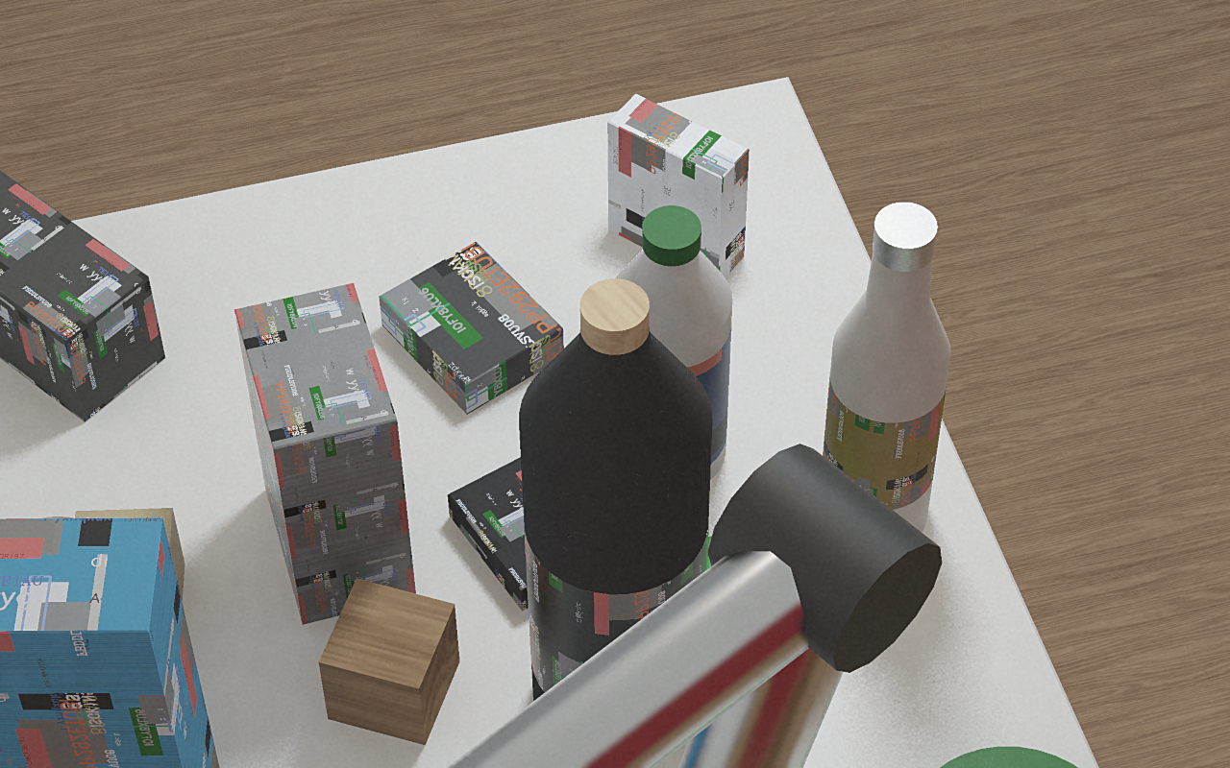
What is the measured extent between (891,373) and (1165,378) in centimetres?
131.7

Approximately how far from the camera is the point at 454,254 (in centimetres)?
157.1

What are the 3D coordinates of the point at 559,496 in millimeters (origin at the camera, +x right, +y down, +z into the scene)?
(-25, 51, 1220)

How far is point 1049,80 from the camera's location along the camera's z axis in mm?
2870

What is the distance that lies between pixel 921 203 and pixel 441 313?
1292 mm

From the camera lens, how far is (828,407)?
1412mm

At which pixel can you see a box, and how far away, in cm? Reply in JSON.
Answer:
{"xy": [327, 446], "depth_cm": 133.4}

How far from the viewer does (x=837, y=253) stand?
160.6cm

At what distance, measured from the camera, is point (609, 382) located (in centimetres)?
118.5

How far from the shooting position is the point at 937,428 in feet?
4.621

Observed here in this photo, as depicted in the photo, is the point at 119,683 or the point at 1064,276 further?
the point at 1064,276

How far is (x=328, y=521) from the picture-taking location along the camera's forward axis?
4.526ft

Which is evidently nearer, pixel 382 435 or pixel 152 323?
pixel 382 435

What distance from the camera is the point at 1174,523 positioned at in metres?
2.505

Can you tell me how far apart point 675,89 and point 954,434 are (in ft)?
1.736

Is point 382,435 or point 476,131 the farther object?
point 476,131

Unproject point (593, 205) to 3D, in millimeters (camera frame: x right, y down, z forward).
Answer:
(-13, -107, 1632)

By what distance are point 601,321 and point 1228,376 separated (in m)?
1.566
